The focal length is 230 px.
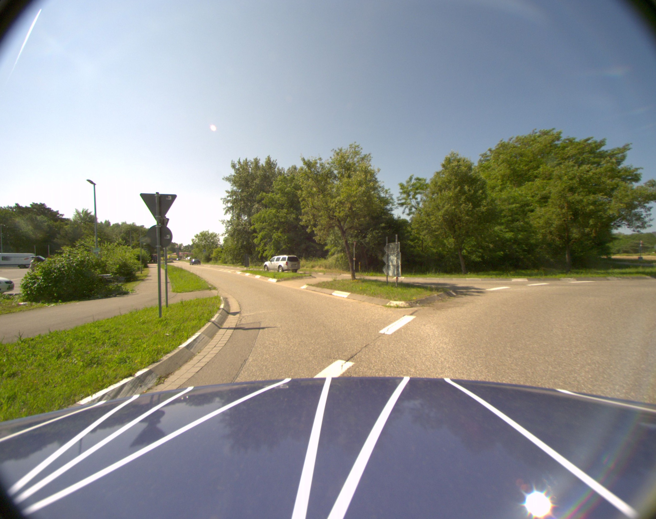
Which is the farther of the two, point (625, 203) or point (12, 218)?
point (12, 218)

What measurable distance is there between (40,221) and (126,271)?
74.0 m

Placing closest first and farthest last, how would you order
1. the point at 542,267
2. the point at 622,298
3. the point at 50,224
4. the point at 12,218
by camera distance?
the point at 622,298, the point at 542,267, the point at 12,218, the point at 50,224

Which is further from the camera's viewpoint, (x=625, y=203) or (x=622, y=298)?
(x=625, y=203)

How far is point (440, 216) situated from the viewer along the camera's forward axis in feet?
48.8

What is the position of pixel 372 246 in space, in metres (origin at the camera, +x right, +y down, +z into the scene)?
(3.93, -1.39, 20.89)

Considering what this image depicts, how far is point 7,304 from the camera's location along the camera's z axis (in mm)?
10074

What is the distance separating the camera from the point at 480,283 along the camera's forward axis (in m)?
13.8

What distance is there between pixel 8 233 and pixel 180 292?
80182 millimetres

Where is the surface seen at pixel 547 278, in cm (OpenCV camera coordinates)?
(1269, 96, 1341)

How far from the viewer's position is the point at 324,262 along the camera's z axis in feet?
96.8

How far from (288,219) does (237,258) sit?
20.0 metres

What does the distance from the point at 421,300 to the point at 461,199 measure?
13.2m

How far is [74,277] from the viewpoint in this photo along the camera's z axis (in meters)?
10.7

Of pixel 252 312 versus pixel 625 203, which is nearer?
pixel 252 312

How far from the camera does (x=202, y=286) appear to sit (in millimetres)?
13136

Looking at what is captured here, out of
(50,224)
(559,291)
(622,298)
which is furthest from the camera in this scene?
(50,224)

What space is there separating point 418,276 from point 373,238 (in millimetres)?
4941

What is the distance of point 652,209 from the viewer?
12.8 m

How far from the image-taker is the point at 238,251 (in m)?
44.2

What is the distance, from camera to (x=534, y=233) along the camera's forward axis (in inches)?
615

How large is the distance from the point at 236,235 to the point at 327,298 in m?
35.5

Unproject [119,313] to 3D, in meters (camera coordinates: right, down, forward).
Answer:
(-7.44, 1.80, 8.17)
